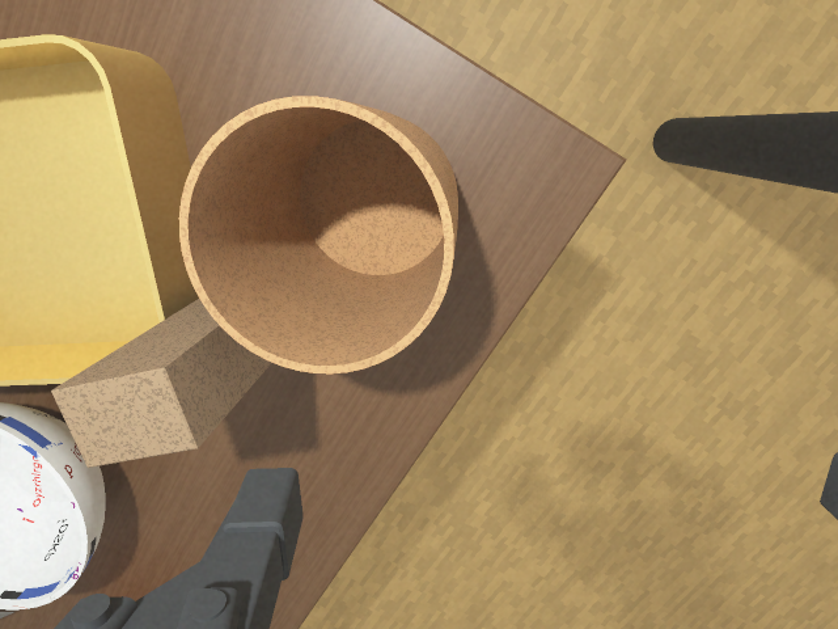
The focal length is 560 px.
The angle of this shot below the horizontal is 71°.
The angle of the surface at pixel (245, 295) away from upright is 0°.
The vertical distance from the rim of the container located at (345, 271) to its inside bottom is 16 centimetres.
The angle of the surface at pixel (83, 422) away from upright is 90°.
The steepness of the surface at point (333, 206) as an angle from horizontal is 0°.
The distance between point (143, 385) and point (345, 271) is 18 centimetres.
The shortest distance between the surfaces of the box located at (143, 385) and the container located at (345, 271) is 2 centimetres.
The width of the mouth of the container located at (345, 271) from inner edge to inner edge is 11 centimetres.
